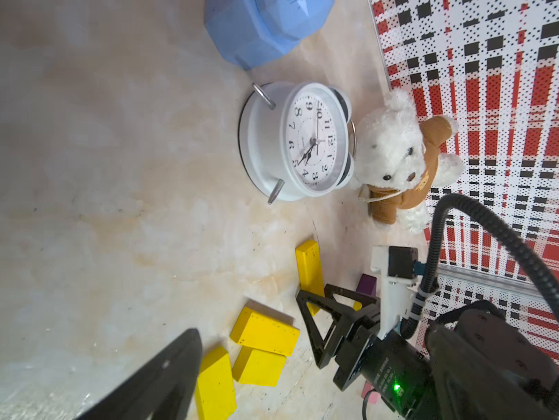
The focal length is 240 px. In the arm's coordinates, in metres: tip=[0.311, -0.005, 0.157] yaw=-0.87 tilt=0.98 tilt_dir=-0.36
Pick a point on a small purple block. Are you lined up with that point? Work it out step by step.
Small purple block: pixel (366, 285)
Going straight down, the gripper lands at: (169, 272)
Offset right in the picture ≈ 0.314 m
Offset up in the picture ≈ -0.098 m
Picture right, in the arm's axes = (cos(yaw), sin(yaw)) = (cos(-0.87), sin(-0.87)) = (0.645, -0.764)
Picture up, in the arm's axes = (-sin(yaw), cos(yaw)) = (0.764, 0.645)
Move = offset right · picture right + offset up · picture up = 0.314 · (0.645, -0.764) + (-0.098) · (0.764, 0.645) = (0.128, -0.303) m
Target = tip + move = (0.311, -0.005) + (0.128, -0.303) = (0.439, -0.308) m
Length of the move = √(0.128² + (-0.303)²) = 0.329 m
Lined up (within 0.02 m)? 0.329 ≥ 0.02, so no
